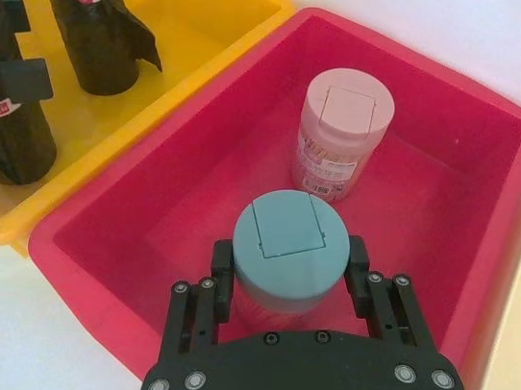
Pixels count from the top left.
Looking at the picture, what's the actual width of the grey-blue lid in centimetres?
I'd estimate 5 centimetres.
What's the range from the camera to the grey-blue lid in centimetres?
Somewhere near 16 centimetres.
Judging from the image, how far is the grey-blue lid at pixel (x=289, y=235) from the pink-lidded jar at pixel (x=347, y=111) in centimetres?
I get 8 centimetres.
